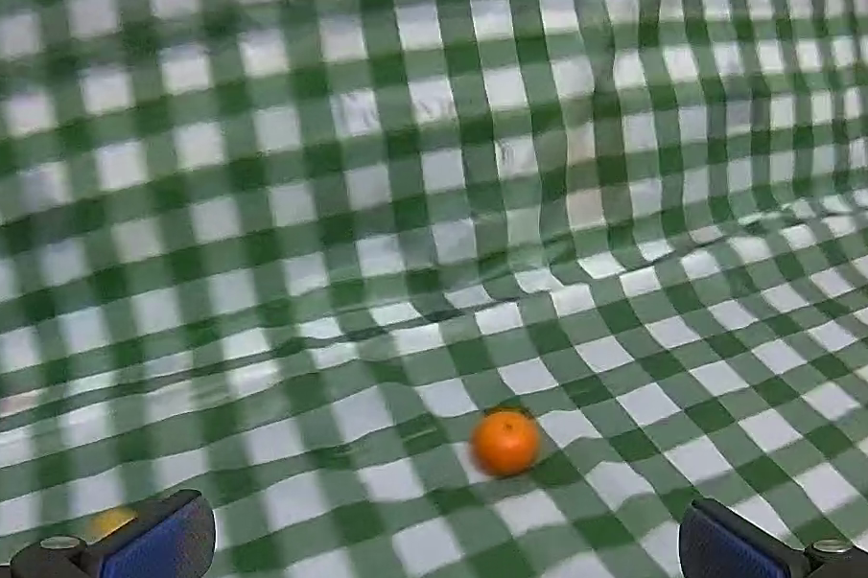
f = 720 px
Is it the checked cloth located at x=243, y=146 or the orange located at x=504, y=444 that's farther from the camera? The checked cloth
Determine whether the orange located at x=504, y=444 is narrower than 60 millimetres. Yes
